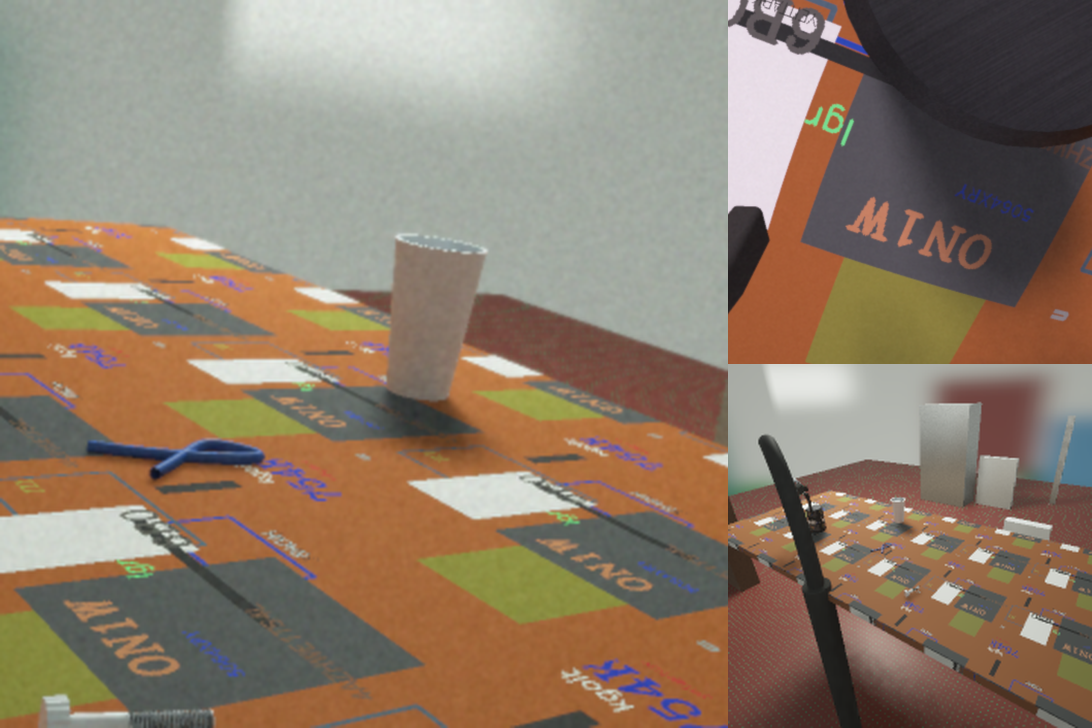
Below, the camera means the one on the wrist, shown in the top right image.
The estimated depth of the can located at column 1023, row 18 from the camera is 2.7 inches.
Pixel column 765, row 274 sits 8.0 inches from the camera.
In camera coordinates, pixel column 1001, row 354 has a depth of 9.2 inches.
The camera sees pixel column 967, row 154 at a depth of 7.6 inches.
